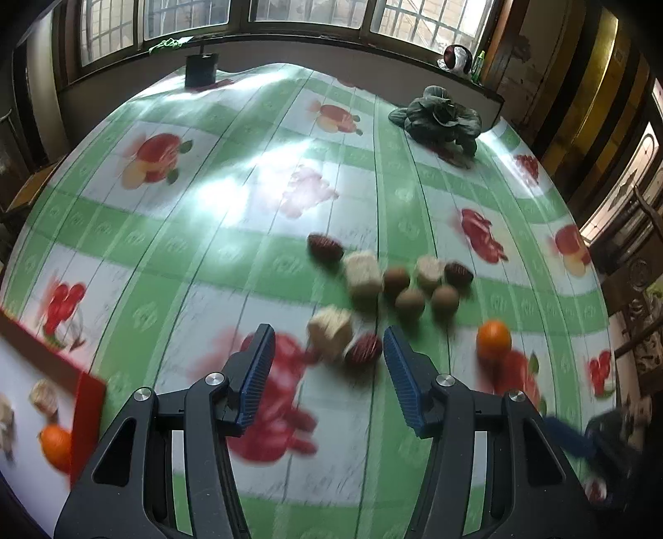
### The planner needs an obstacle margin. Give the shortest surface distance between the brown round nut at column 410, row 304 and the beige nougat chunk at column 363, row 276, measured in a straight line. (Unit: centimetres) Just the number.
1.2

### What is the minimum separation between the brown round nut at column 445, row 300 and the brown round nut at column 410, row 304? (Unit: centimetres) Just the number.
1.4

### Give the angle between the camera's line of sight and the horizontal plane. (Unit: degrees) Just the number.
54

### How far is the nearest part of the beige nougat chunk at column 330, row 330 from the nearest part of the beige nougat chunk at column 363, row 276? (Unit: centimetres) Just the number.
2.7

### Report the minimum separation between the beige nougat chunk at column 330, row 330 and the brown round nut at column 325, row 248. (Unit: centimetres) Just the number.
5.6

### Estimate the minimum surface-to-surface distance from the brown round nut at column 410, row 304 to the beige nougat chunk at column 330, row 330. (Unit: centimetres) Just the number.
4.3

